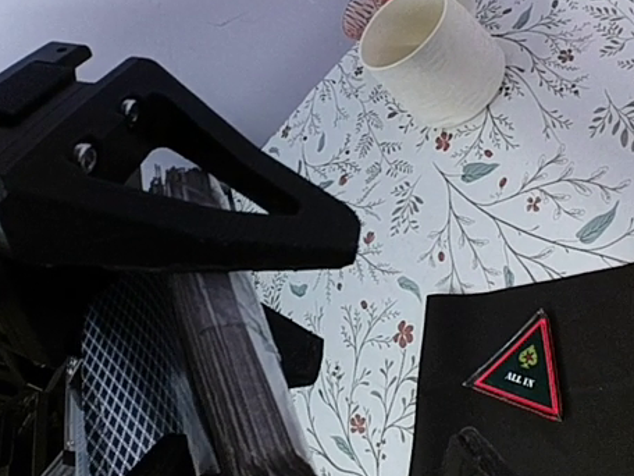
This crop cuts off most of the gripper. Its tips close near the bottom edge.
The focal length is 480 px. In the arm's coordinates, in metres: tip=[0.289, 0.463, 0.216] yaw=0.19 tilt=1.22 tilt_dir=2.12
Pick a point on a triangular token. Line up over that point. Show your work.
Triangular token: pixel (519, 376)
Going straight down, the gripper lands at: (318, 455)
Error right in the picture: about -0.027 m, after correcting for the viewing angle (in raw pixels, the point is right of the landing spot)
Error up in the picture: about 0.057 m
Picture right, in the arm's axes = (cos(yaw), sin(yaw)) = (cos(0.19), sin(0.19)) = (0.982, 0.189)
Picture up, in the arm's axes = (-sin(yaw), cos(yaw)) = (-0.189, 0.982)
Move = error right * picture right + error up * picture up = -0.027 * (0.982, 0.189) + 0.057 * (-0.189, 0.982) = (-0.037, 0.051) m
Goal = tip + move = (0.289, 0.463) + (-0.037, 0.051) = (0.252, 0.514) m
Distance to move = sqrt((-0.037)^2 + 0.051^2) = 0.063 m
Lined up already (within 0.02 m)? 0.063 >= 0.02, so no
